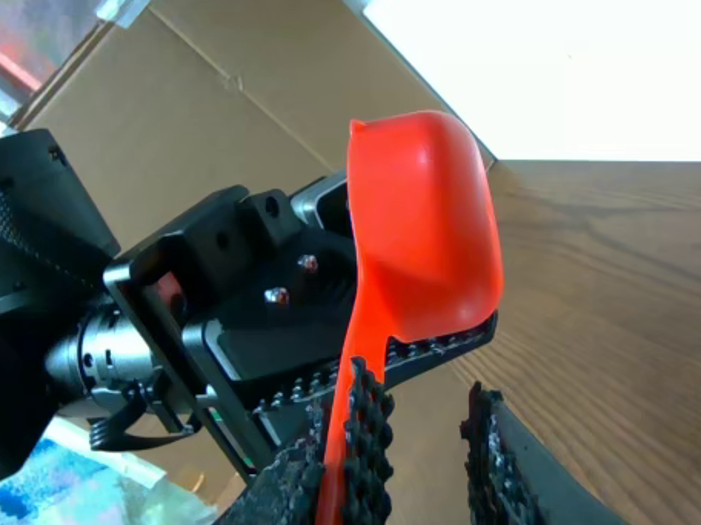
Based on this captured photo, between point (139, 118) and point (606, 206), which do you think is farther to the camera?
point (139, 118)

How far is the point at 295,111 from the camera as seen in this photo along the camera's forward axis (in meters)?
0.807

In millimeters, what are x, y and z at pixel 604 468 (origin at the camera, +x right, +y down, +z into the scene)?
(202, 164, 379)

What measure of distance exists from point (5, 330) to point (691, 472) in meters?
0.411

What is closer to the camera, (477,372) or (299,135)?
(477,372)

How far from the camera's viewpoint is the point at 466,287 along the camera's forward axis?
0.122m

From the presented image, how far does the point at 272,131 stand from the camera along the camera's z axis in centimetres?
80.6

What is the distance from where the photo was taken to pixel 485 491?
6.7 centimetres

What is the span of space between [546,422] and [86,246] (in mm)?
408

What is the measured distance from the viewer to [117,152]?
76.9 centimetres

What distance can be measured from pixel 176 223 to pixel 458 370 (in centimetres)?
49.2

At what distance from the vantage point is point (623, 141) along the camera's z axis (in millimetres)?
585

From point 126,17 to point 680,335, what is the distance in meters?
0.807

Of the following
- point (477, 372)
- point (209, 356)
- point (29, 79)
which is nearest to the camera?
point (209, 356)

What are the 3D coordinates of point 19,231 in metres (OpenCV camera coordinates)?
(-0.119, -0.011, 0.188)

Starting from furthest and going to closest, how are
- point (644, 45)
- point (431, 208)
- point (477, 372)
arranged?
point (477, 372) → point (644, 45) → point (431, 208)

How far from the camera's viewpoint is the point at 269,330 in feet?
0.470

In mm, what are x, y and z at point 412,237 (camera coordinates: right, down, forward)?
(15, -6, 120)

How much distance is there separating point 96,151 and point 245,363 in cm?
73.3

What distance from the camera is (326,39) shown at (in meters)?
0.796

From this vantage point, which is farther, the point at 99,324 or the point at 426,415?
the point at 426,415

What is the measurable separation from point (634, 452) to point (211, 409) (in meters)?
0.350

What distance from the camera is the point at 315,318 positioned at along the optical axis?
0.145m
